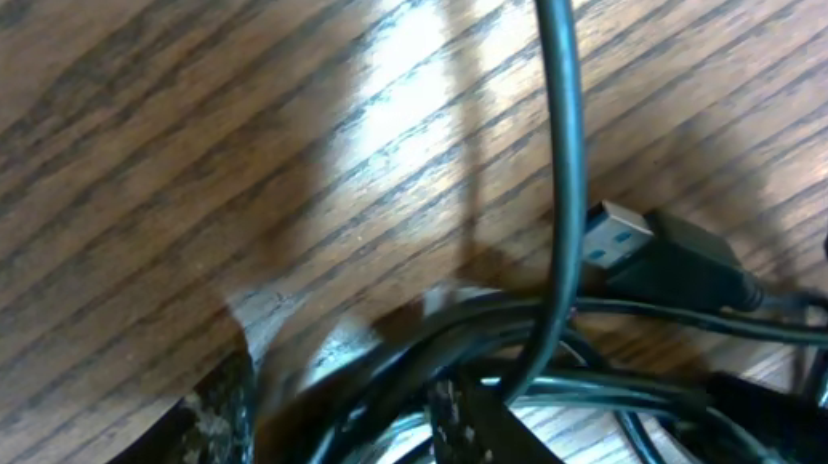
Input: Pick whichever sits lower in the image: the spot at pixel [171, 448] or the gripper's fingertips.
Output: The spot at pixel [171, 448] is lower in the image.
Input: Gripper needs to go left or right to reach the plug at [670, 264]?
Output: It's right for the plug at [670, 264].
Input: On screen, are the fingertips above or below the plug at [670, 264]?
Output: In the photo, the fingertips are below the plug at [670, 264].
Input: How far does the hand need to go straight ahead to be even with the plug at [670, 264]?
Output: It's 0.010m.
